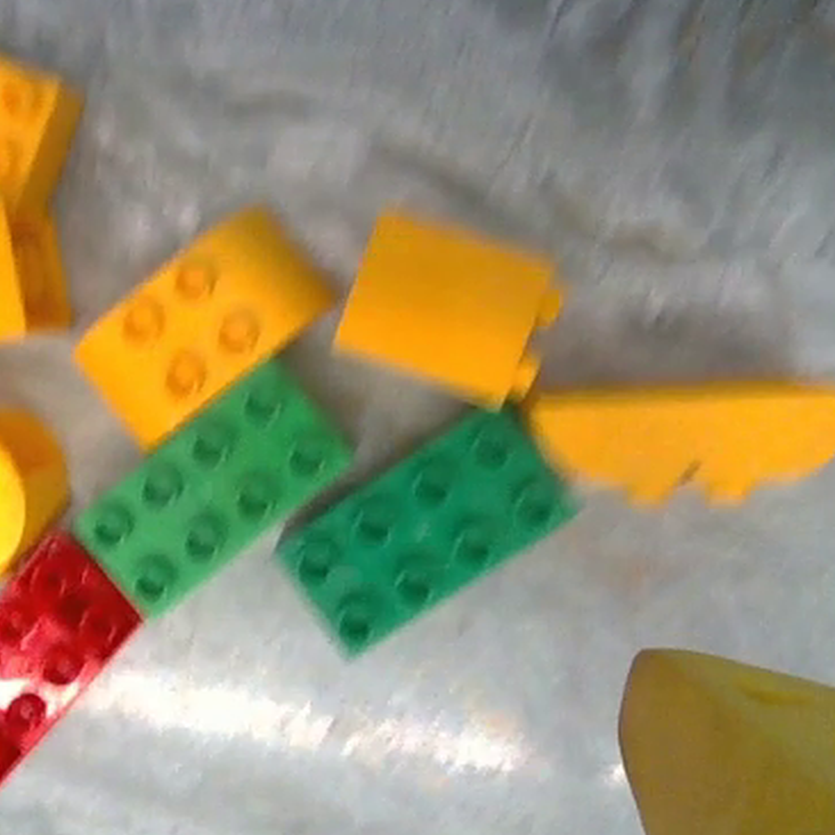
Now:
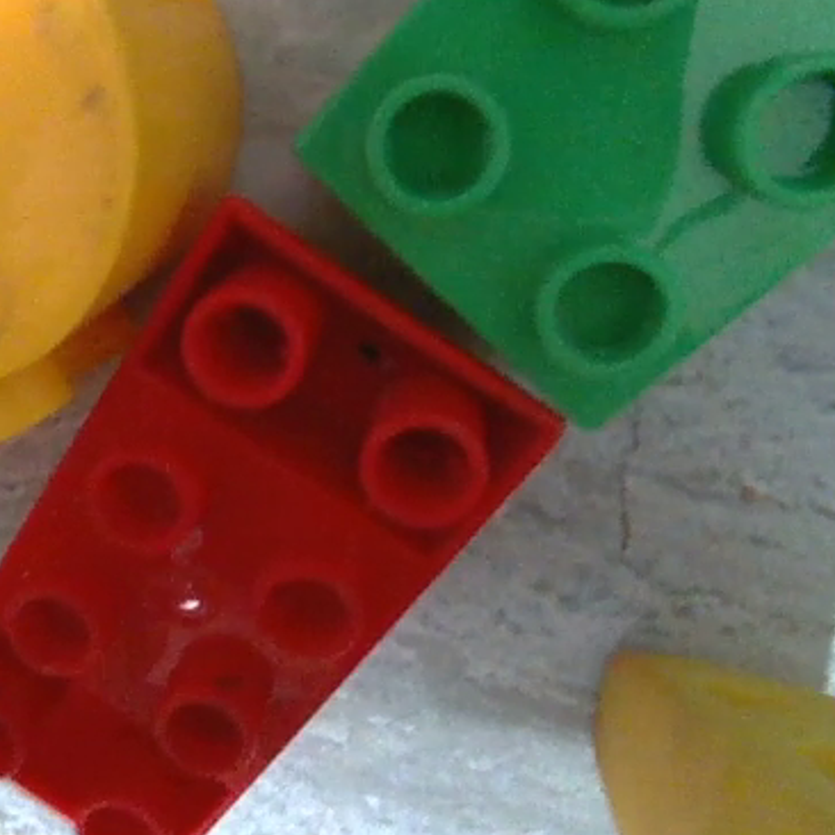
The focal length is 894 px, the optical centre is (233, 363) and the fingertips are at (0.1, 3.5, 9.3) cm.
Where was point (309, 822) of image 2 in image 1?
[60, 797]
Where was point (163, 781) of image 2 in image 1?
out of view
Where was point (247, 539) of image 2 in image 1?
[42, 648]
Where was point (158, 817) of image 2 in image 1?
out of view
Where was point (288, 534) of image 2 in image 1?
[56, 647]
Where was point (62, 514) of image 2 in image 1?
out of view
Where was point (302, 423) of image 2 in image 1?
[63, 608]
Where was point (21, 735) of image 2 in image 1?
out of view
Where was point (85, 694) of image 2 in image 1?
out of view
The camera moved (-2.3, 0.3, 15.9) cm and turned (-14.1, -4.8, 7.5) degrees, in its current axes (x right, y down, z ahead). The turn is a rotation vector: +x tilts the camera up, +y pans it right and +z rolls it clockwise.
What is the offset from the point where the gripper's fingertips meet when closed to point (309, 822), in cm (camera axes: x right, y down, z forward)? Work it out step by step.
Match in image 1: (60, 797)
Lens distortion: small
Corrected for the turn = (60, 797) rotated by (14.1, 4.8, -7.5) degrees = (187, 559)
Disparity in y = 559 − 822 = -263 px
Pixels from centre = 559 − 363 = 196 px
Depth = (focal length × move down − pixels from centre × move ahead) / disparity = (894 × 0.3 − 196 × 15.9) / (-263) = (268.2 − 3116.4) / (-263) = -2848.2 / (-263) = 10.8 cm
Right of the camera = (x − centre x) × depth / focal length = (309 − 233) × 10.8 / 894 = 0.9 cm
Down from the camera = (y − centre y) × depth / focal length = (822 − 363) × 10.8 / 894 = 5.5 cm
From the fingertips = (right, down, depth) − fingertips = (0.9, 5.5, 10.8) − (0.1, 3.5, 9.3) = (0.8, 2.0, 1.5) cm
Would closing now pinch that exact spot? no
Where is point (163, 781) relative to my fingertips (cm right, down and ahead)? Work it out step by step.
Match in image 1: out of view, so can't triangulate
Depth ≈ 8.6 cm
Right of the camera = (x − centre x) × depth / focal length = (163 − 233) × 8.6 / 894 = -0.7 cm
Down from the camera = (y − centre y) × depth / focal length = (781 − 363) × 8.6 / 894 = 4.0 cm
From the fingertips = (right, down, depth) − fingertips = (-0.7, 4.0, 8.6) − (0.1, 3.5, 9.3) = (-0.8, 0.5, -0.7) cm
Would closing now pinch that exact spot? yes
